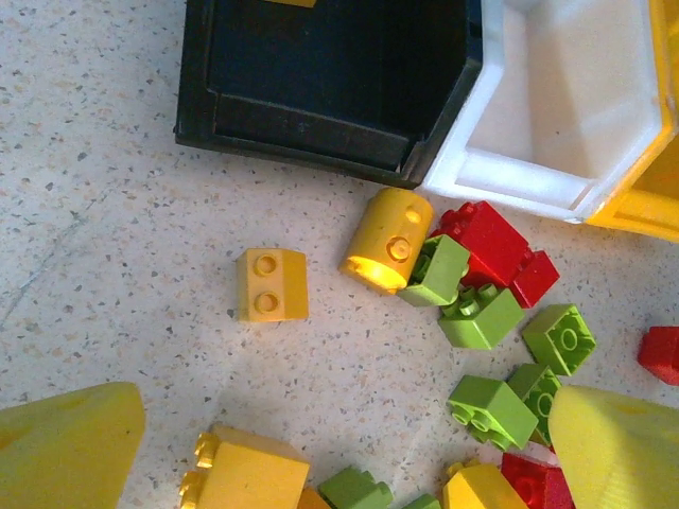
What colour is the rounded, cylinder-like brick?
The rounded brick is yellow.
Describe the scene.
Toy building bricks in several colours are scattered on a pale speckled surface. A row of open bins runs along the top of the view. Two yellow gripper fingers reach in from the lower corners.
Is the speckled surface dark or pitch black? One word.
Pale
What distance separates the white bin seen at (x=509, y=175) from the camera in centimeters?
22.4 centimetres
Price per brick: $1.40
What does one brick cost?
One brick costs $1.40.
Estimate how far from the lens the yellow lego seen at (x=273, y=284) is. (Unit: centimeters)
17.8 centimetres
